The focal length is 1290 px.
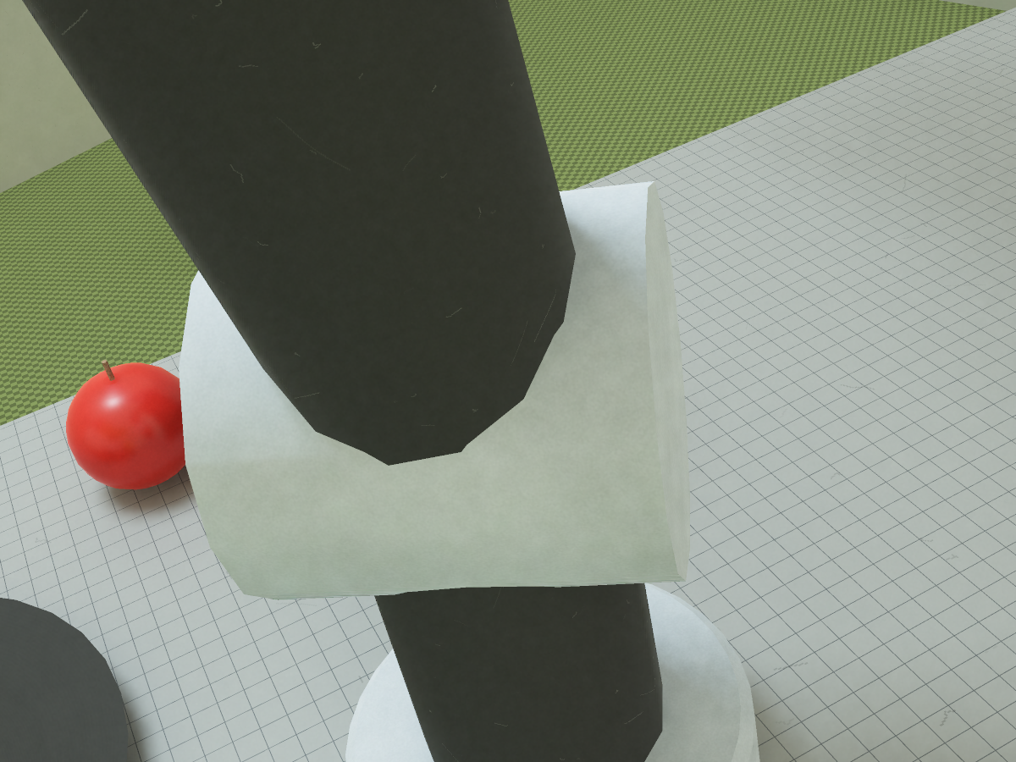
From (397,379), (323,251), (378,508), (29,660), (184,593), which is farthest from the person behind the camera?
(184,593)

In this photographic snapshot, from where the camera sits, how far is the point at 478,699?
14.10 inches

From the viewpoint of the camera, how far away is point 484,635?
340 mm

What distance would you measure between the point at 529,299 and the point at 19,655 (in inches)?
13.53

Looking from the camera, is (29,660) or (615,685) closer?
(615,685)

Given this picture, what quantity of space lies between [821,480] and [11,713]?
336 mm

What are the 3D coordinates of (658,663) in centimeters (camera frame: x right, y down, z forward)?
(4.8, 9.0, 41.1)

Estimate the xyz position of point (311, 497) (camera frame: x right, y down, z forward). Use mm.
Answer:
(-46, 27, 302)

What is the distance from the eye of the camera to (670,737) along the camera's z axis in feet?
1.320

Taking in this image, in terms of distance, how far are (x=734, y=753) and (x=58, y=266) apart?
2.166 m

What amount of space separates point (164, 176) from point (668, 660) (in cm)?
26.5

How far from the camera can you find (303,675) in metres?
0.499

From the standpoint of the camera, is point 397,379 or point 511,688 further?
point 511,688

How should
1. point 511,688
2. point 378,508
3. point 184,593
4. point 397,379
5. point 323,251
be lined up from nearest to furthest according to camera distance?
point 323,251 → point 397,379 → point 378,508 → point 511,688 → point 184,593

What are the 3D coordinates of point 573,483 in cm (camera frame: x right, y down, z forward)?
(1.5, 2.3, 29.0)

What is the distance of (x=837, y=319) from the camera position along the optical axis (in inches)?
24.33

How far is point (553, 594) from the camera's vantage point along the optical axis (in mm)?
337

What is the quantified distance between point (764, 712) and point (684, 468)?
134 mm

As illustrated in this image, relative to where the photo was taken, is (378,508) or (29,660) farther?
(29,660)

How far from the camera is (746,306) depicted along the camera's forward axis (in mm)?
640

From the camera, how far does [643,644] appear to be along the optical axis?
1.244 ft

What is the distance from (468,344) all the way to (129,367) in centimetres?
37.3

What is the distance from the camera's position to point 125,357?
2.046m
